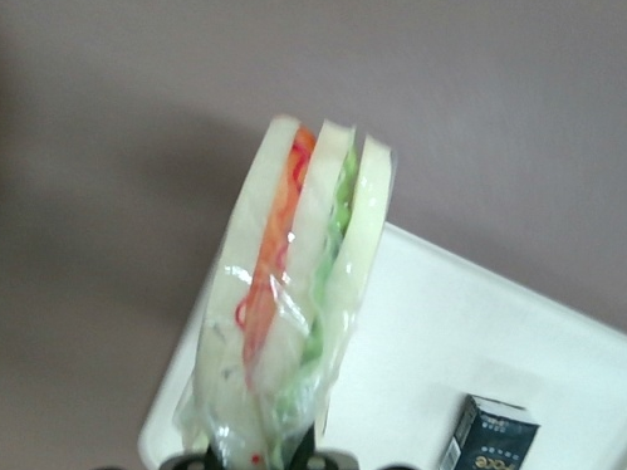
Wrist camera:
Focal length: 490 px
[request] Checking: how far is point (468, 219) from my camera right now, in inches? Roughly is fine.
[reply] Looks like 14 in.
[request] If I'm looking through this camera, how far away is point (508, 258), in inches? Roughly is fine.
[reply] 14 in, roughly.
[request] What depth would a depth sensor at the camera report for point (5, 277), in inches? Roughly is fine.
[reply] 15 in, roughly.
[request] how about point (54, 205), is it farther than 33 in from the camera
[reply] nope
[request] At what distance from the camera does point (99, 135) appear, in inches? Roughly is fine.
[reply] Estimated at 14 in.
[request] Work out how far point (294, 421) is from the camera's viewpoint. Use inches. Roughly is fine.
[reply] Approximately 5 in.
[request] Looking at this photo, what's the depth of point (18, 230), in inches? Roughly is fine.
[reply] Estimated at 14 in.
